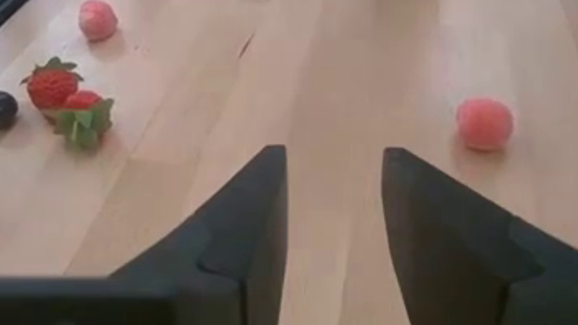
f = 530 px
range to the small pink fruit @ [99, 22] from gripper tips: 369 mm
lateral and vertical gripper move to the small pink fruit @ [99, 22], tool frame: left 160 mm, down 39 mm
